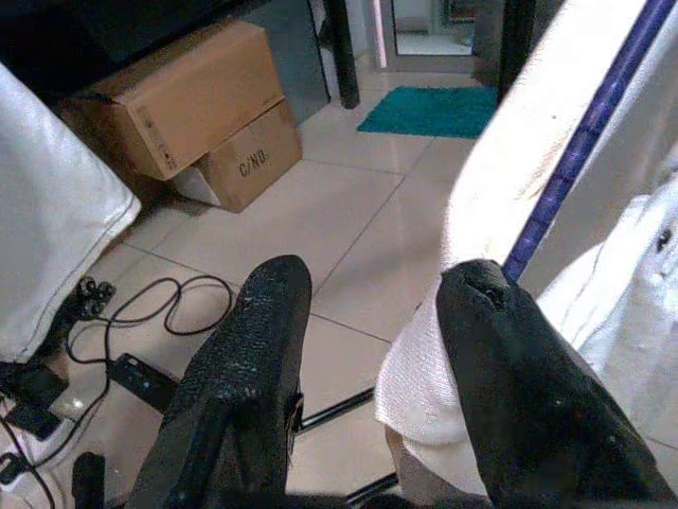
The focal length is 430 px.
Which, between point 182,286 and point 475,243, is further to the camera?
point 182,286

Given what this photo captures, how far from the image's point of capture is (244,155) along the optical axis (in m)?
1.225

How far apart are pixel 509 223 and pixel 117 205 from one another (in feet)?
1.583

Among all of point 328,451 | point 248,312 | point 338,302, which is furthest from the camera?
point 338,302

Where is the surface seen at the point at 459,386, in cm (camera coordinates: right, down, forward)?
(2.4, 2.7, 9.0)

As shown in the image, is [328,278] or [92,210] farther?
[328,278]

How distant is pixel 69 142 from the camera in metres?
0.459

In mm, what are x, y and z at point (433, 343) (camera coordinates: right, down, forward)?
(23, 22, 108)

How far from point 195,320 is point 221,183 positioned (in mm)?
408

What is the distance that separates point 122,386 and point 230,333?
98.5 centimetres

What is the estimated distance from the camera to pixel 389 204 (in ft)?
3.852

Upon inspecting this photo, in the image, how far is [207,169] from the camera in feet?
3.896

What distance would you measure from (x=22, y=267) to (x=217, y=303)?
0.581m

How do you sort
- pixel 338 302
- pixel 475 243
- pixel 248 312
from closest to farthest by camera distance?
pixel 248 312, pixel 475 243, pixel 338 302

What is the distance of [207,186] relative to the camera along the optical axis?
1255 millimetres

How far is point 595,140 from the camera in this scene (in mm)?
101

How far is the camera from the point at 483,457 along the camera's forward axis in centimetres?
7.8

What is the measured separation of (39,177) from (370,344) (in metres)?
0.627

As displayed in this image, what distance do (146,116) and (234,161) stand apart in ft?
0.915

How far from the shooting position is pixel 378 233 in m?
1.100

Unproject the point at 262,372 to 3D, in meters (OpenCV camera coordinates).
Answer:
(-0.012, 0.017, 0.062)

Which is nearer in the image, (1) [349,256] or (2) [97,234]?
(2) [97,234]

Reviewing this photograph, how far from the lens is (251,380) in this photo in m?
0.060
